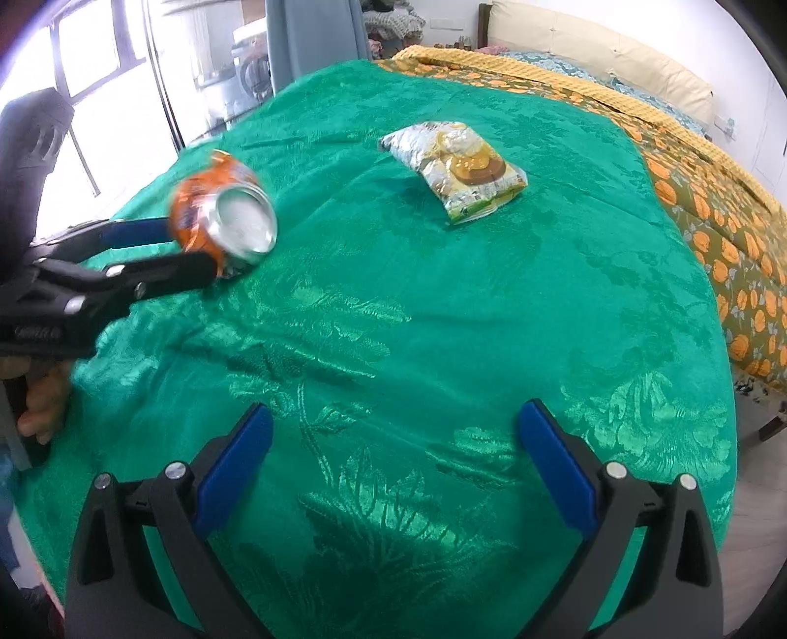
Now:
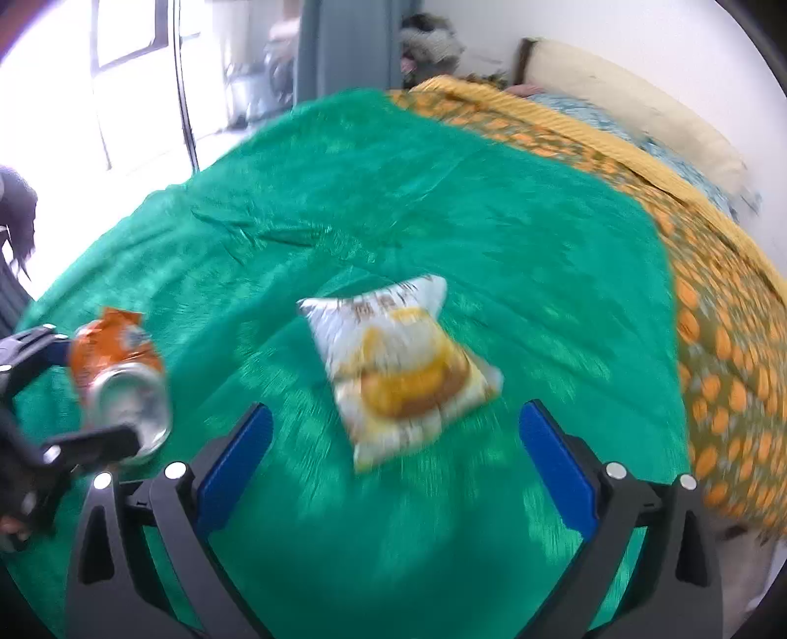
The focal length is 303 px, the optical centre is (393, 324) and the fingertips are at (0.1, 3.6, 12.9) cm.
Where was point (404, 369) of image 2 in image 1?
[465, 152]
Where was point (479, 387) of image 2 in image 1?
[514, 176]
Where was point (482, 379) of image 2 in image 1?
[515, 172]
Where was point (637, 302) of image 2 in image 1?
[615, 168]
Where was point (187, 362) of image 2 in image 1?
[286, 201]
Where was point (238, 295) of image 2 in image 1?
[313, 167]
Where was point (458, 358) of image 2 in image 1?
[495, 155]
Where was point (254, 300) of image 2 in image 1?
[330, 166]
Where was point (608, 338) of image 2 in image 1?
[596, 180]
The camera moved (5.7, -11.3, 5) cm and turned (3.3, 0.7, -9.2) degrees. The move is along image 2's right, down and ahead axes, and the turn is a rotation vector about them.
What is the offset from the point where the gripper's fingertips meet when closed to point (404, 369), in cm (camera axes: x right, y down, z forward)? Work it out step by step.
Same point in image 1: (465, 152)
Lens distortion: too large to triangulate
Depth by eye ≈ 12.3 cm
Right of the camera = (x − centre x) × depth / focal length = (404 − 393) × 12.3 / 303 = 0.4 cm
Down from the camera = (y − centre y) × depth / focal length = (369 − 324) × 12.3 / 303 = 1.8 cm
Offset = (right, down, depth) − fingertips = (0.4, 1.8, 12.3) − (0.1, 3.6, 12.9) = (0.3, -1.8, -0.6) cm
Between the fingers? no
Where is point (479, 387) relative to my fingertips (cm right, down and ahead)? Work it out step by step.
Same point in image 1: (514, 176)
Lens distortion: too large to triangulate
Depth by eye ≈ 14.5 cm
Right of the camera ≈ 4.3 cm
Down from the camera ≈ 3.1 cm
Offset = (right, down, depth) − fingertips = (4.3, 3.1, 14.5) − (0.1, 3.6, 12.9) = (4.2, -0.5, 1.6) cm
Between the fingers? no
